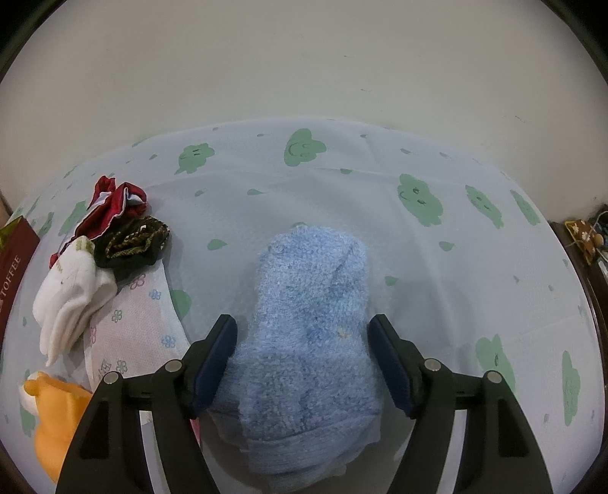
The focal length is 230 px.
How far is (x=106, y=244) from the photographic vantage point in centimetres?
11.8

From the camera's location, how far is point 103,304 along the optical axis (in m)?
0.10

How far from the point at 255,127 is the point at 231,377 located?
0.931 feet

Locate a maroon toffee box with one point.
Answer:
[11, 262]

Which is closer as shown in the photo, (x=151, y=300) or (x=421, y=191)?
(x=151, y=300)

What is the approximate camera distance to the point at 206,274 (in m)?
0.14

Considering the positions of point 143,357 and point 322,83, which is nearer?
point 143,357

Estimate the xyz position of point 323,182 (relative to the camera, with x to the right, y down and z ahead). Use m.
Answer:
(0.018, -0.066, 0.197)

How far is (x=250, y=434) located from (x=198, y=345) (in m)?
0.04

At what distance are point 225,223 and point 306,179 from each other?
81mm

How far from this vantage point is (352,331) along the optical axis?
0.331 feet

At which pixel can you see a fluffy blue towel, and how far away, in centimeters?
(312, 323), 10.1 centimeters

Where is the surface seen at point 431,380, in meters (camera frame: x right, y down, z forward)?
(0.045, 0.042, 0.064)

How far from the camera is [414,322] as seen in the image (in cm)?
12.0

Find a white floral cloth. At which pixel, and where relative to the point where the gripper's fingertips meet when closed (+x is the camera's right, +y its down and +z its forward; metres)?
(129, 323), offset (-0.100, 0.001, -0.025)

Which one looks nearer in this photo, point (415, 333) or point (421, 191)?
point (415, 333)

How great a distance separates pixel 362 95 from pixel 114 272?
321 mm

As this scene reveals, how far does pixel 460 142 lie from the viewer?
268 mm

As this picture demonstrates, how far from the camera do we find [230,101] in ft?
0.82

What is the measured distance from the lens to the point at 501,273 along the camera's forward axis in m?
0.14
